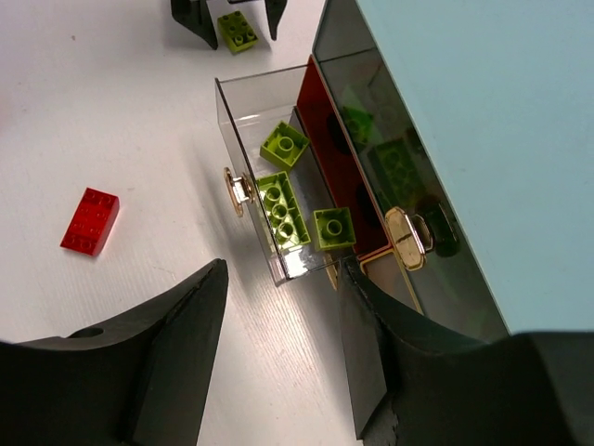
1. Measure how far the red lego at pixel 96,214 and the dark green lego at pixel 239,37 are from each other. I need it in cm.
That's roughly 26.6 cm.
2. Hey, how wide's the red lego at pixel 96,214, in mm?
About 35 mm, judging by the image.
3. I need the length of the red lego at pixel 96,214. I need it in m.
It's 0.062 m long.
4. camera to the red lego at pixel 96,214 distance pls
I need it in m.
That's 0.355 m.
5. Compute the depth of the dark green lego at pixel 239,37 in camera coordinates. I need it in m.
That's 0.439 m.
